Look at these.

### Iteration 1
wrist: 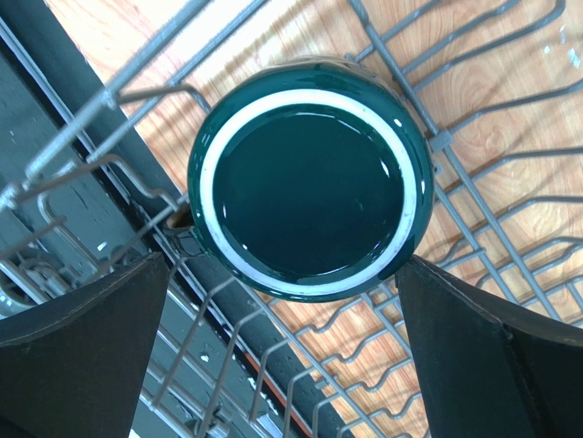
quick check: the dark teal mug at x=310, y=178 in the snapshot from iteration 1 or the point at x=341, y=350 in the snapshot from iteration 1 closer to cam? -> The dark teal mug at x=310, y=178 in the snapshot from iteration 1.

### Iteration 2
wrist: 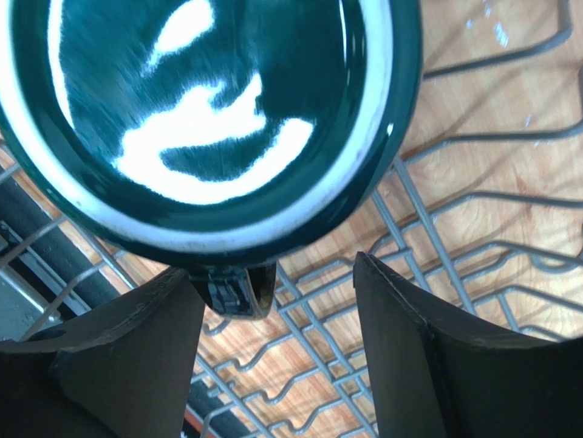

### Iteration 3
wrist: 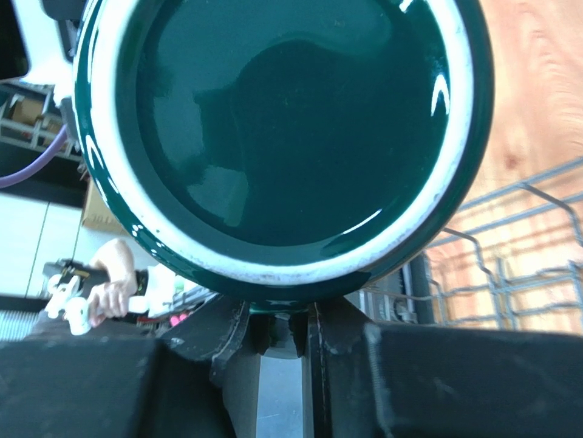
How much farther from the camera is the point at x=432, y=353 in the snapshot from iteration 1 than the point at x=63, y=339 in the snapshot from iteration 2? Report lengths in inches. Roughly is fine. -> 2 inches.
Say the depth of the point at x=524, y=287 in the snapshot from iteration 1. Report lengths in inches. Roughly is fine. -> 9 inches.
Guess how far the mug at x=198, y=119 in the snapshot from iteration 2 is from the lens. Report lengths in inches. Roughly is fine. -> 3 inches.
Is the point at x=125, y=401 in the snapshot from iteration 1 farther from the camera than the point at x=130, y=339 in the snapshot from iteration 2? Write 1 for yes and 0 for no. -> 1
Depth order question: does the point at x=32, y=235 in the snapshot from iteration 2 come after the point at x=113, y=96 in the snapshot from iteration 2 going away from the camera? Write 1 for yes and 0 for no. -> 1
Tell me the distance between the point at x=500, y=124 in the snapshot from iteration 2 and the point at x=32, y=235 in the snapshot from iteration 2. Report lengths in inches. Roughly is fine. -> 9 inches.
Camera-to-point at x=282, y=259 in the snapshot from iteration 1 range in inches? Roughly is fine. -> 5 inches.
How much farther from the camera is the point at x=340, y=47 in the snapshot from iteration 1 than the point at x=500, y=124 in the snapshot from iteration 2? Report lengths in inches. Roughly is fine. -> 1 inch.
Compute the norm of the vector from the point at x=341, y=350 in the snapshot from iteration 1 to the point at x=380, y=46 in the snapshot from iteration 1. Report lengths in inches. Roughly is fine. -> 7 inches.
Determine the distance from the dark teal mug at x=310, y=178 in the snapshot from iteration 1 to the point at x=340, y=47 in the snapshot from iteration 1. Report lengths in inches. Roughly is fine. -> 4 inches.
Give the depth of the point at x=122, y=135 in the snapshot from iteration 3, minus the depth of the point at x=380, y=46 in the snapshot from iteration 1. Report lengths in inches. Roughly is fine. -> -4 inches.
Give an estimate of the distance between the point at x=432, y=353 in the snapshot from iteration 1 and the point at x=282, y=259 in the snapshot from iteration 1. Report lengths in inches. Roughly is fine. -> 2 inches.
